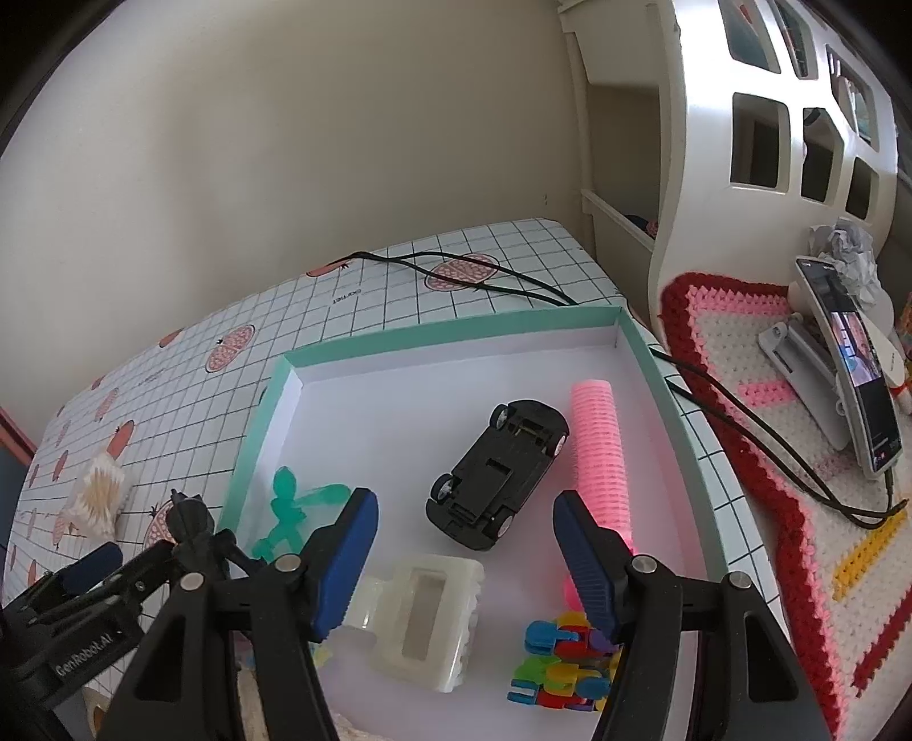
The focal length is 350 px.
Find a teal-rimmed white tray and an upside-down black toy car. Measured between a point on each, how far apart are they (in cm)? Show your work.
Teal-rimmed white tray: at (456, 328), depth ≈ 21.4 cm
Upside-down black toy car: at (496, 473), depth ≈ 14.0 cm
Offset in the image plane ≈ 7.7 cm
Depth offset = 21.4 − 14.0 = 7.4 cm
Distance = √(offset in the image plane² + depth offset²) = √(7.7² + 7.4²) = 10.7 cm
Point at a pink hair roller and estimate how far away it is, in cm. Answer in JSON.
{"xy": [599, 451], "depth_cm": 14.1}
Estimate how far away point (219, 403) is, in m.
0.26
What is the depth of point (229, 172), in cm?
32.4
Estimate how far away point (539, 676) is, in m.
0.09
